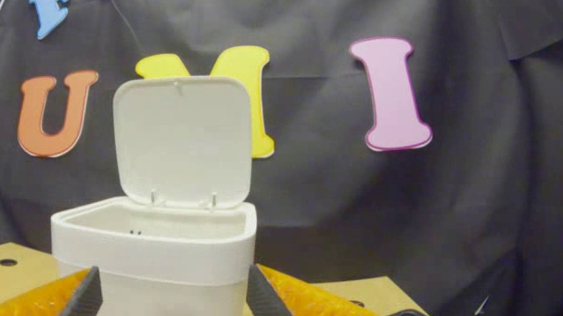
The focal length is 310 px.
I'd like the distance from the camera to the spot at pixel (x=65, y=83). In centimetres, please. That's 68 cm.
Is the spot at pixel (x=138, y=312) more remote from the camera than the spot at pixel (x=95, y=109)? No.
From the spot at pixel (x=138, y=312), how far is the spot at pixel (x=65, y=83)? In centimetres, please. 81 cm
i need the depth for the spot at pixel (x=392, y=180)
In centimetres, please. It's 65 cm away.
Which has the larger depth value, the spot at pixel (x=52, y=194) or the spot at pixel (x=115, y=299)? The more distant is the spot at pixel (x=52, y=194).
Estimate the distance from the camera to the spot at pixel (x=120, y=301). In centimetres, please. It's roughly 22 cm from the lens.
